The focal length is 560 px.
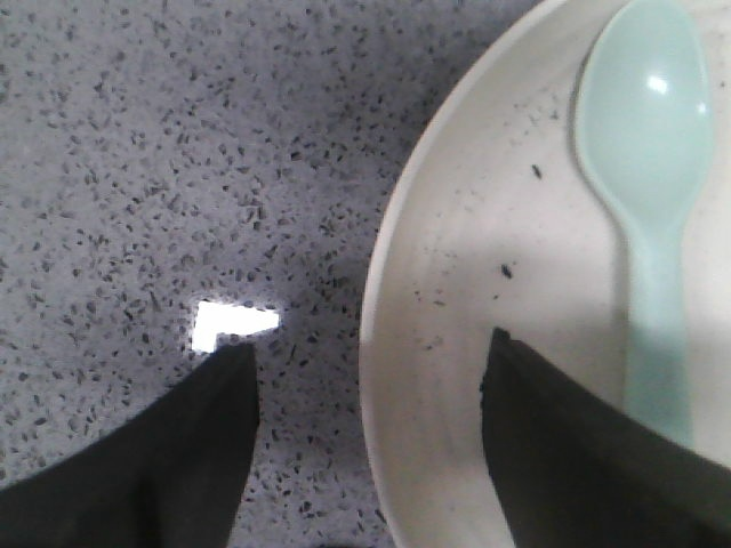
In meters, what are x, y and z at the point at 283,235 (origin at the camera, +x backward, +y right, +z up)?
(-0.153, -0.023, 0.004)

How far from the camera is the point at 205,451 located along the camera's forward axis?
0.087 metres

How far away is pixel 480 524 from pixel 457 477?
0.042ft

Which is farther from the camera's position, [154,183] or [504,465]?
[154,183]

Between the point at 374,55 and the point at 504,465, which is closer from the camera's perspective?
the point at 504,465

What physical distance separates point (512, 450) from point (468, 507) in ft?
0.167

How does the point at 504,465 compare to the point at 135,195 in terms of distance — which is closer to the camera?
the point at 504,465

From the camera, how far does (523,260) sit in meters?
0.150

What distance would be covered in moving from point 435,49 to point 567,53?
1.31 inches

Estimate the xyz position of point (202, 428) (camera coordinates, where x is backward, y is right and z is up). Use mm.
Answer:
(-86, -25, -27)

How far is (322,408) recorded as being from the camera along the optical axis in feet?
0.503

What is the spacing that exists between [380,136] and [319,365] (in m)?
0.065

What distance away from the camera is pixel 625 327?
149 mm

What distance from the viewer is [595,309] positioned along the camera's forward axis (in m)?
0.149

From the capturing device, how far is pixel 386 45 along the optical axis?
15.1cm

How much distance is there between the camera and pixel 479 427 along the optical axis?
15.0cm

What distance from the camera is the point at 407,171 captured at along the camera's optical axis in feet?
0.415

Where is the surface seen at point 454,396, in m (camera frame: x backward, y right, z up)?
(-0.151, 0.023, -0.040)

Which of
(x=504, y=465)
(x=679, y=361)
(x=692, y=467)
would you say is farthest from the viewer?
(x=679, y=361)

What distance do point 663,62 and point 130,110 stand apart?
0.454 ft

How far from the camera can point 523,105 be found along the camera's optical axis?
144 millimetres

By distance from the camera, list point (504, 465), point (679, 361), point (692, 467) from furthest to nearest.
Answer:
point (679, 361)
point (504, 465)
point (692, 467)

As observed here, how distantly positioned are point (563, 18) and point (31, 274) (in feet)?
0.503
